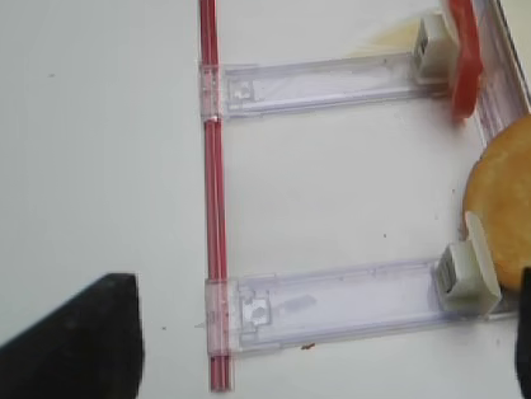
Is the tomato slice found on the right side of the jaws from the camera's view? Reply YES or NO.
YES.

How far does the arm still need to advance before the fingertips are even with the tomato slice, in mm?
Around 223 mm.

